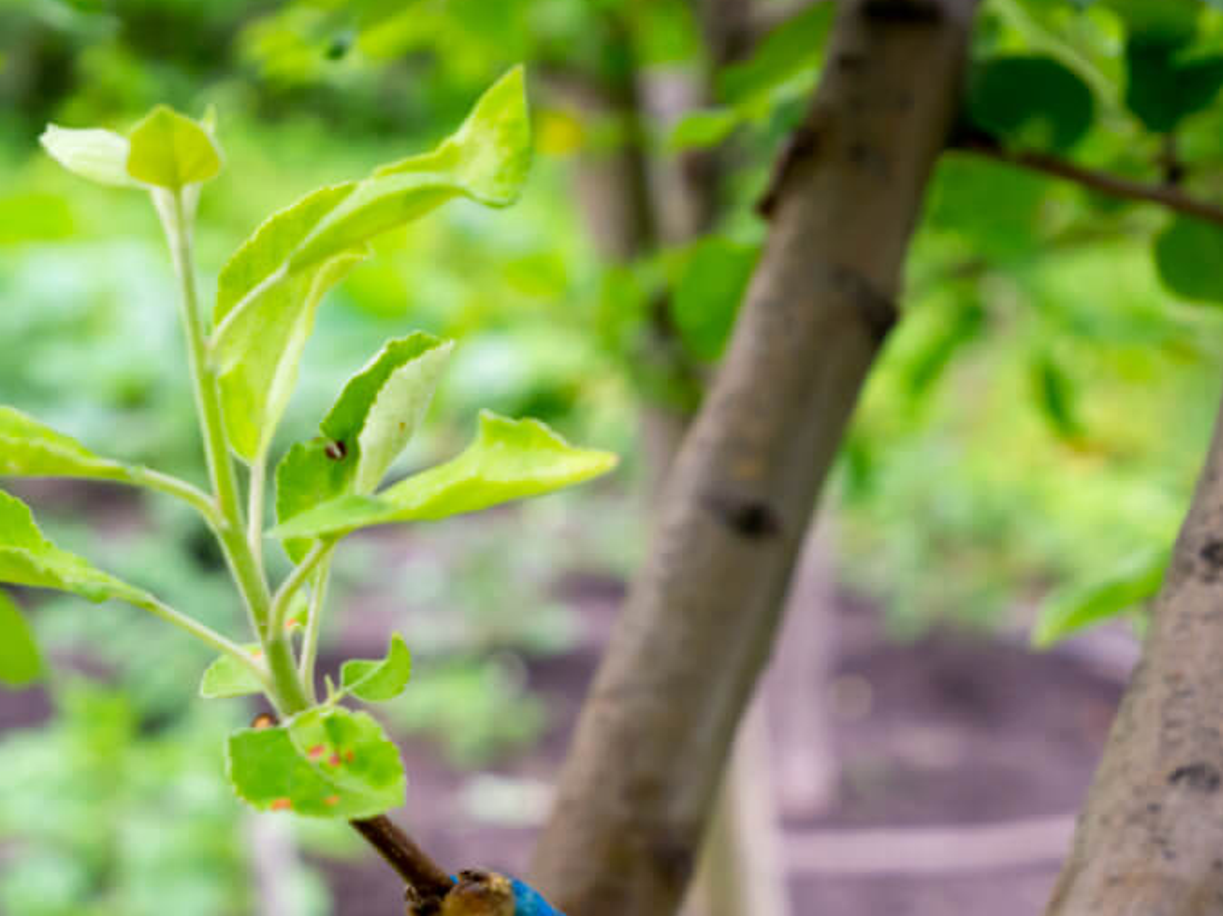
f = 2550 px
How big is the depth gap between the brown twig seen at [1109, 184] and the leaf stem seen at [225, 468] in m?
0.332
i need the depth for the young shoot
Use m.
0.415
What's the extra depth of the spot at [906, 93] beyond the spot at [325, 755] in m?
0.346
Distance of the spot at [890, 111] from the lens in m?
0.739
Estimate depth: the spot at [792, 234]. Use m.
0.745
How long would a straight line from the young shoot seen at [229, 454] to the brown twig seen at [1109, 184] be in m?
0.407
